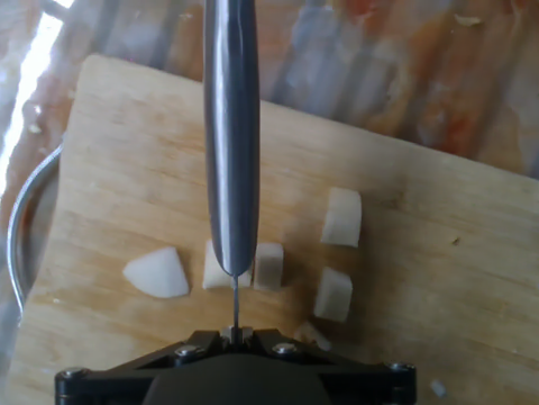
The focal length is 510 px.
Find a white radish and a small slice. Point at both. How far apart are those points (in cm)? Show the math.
White radish: at (154, 273), depth ≈ 31.2 cm
Small slice: at (334, 298), depth ≈ 28.9 cm
Offset in the image plane ≈ 10.7 cm
Depth offset = 31.2 − 28.9 = 2.3 cm
Straight-line distance = √(offset in the image plane² + depth offset²) = √(10.7² + 2.3²) = 10.9 cm
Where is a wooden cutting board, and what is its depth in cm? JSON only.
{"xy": [473, 266], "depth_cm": 29.2}
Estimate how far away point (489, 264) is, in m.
0.291
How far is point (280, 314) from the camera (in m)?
0.309
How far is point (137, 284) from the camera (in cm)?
31.4
